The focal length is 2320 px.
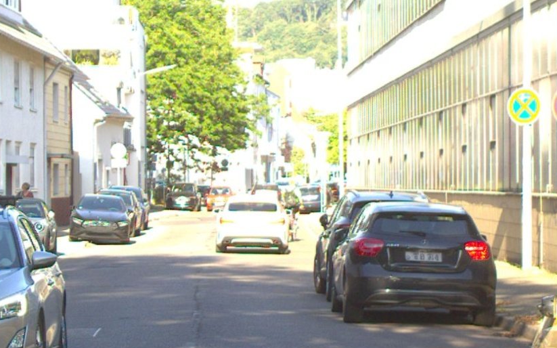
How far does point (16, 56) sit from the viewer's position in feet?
236

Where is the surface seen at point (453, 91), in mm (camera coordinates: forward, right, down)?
(57717, 4317, -2021)

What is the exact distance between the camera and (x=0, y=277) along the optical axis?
1830 cm

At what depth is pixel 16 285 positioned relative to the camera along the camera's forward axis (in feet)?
59.0

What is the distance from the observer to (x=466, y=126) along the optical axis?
5442 cm

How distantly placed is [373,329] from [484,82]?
24867mm

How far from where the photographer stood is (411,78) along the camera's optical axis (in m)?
69.5

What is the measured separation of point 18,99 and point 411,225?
4508 cm

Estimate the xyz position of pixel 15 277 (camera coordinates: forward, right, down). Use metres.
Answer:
(18.28, -2.08, 0.82)

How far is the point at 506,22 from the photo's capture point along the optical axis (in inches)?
1824

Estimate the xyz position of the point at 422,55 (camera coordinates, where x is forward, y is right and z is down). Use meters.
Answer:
(65.95, 4.07, -3.33)

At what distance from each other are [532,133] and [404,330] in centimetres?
1725

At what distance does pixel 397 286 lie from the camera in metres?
26.9

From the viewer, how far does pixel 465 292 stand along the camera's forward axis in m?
26.9

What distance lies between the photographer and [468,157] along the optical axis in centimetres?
5487
